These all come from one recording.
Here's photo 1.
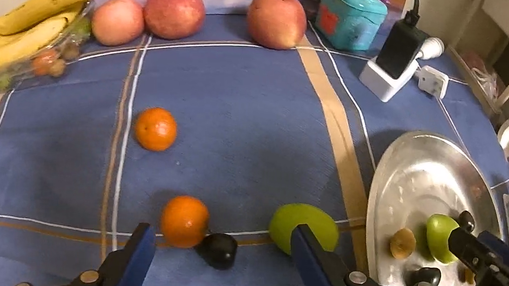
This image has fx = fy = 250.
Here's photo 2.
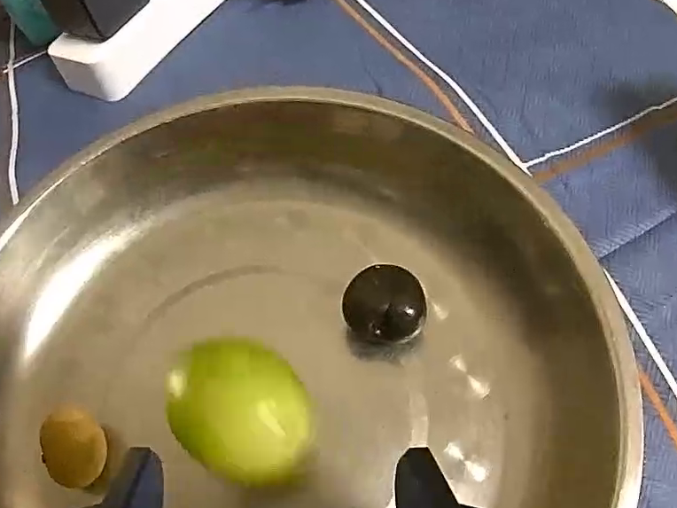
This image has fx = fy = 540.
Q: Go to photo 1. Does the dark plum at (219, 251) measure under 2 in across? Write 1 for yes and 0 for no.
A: 1
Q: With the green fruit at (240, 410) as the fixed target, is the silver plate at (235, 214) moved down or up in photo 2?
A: Down.
